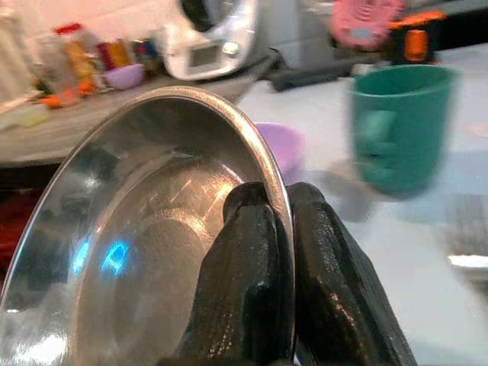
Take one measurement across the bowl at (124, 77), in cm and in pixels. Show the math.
Physical span ≈ 11.9 cm
Edge pixels: (108, 82), (143, 73)
Apparent span = √((143 - 108)² + (82 - 73)²) = 36 px
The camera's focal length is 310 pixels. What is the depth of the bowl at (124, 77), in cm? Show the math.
Depth = focal length · physical span / apparent span = 310 · 11.9 / 36 = 102.5 cm
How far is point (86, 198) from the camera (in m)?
0.174
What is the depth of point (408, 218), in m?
0.249
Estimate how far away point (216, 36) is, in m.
0.820
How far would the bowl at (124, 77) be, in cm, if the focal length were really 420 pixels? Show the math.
Depth = focal length · physical span / apparent span = 420 · 11.9 / 36 = 138.8 cm
